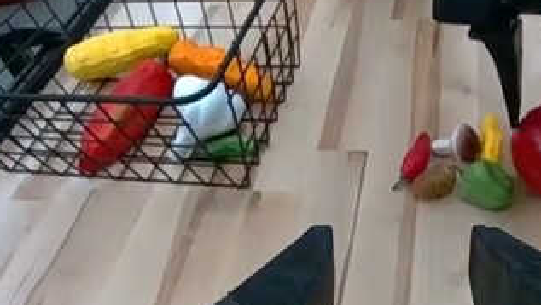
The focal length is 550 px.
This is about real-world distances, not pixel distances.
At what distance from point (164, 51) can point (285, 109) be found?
5.57 inches

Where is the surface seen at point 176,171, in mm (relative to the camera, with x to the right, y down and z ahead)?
(-76, 16, 483)

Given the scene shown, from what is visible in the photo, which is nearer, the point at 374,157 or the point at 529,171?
the point at 529,171

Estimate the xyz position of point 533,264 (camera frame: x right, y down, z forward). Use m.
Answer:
(0.041, 0.017, 0.080)

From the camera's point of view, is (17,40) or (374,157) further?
(17,40)

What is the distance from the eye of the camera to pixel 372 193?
411 mm

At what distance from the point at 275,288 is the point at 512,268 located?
0.117 ft

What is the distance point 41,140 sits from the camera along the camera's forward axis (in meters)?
0.556

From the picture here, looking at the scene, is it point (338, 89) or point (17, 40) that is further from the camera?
point (17, 40)

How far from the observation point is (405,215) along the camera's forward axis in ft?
1.279

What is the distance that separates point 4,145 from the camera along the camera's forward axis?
0.565 m

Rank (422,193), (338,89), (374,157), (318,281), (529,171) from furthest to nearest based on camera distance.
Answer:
(338,89), (374,157), (422,193), (529,171), (318,281)

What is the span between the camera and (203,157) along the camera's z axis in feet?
1.577

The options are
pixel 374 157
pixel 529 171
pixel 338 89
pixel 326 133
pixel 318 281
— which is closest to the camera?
pixel 318 281

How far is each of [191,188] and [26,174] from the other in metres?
0.166

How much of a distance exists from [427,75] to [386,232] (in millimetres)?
174

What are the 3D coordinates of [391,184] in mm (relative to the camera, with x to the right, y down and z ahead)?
(93, 25, 413)

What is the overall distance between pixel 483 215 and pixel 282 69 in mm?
245

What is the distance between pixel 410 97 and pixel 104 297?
289 mm

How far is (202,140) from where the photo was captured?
472mm

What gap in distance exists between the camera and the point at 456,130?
1.317 feet

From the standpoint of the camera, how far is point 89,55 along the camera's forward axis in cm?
56.9

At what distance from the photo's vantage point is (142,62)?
559mm
